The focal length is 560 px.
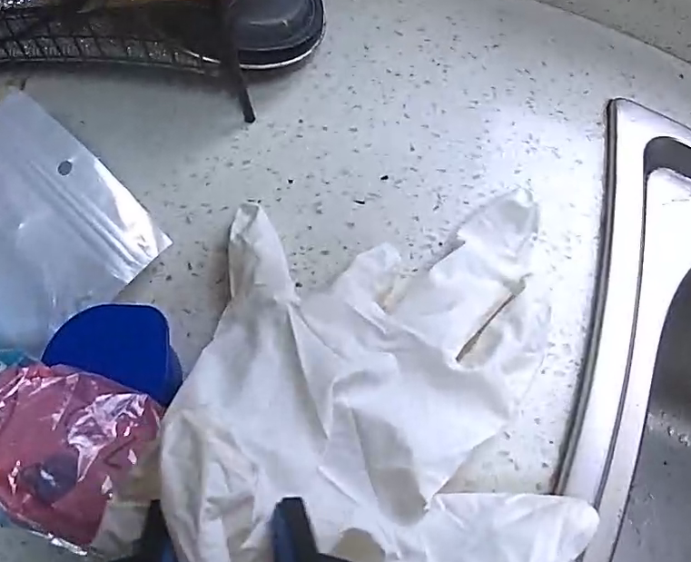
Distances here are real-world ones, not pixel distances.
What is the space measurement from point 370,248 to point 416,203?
0.086ft

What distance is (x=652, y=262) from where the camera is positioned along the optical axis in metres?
0.200

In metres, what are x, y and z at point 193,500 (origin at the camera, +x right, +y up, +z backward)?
(-0.031, -0.046, -0.106)

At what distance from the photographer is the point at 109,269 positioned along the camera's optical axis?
17.5 cm

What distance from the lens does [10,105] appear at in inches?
7.16

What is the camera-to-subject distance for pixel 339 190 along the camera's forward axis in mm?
207

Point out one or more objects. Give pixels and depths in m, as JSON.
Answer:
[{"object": "white glove", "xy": [339, 409], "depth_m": 0.138}]

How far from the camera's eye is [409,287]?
0.573ft

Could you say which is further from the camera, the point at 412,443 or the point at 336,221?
the point at 336,221

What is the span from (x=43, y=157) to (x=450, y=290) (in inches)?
5.87

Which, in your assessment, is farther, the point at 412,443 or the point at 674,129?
the point at 674,129

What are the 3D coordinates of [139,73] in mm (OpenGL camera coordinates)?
(-93, 104, -242)

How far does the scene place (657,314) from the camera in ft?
0.627

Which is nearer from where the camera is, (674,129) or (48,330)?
(48,330)

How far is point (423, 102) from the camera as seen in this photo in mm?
228

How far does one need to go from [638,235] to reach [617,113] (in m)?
0.065

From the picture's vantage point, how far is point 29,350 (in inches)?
6.63

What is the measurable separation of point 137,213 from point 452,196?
0.376 feet
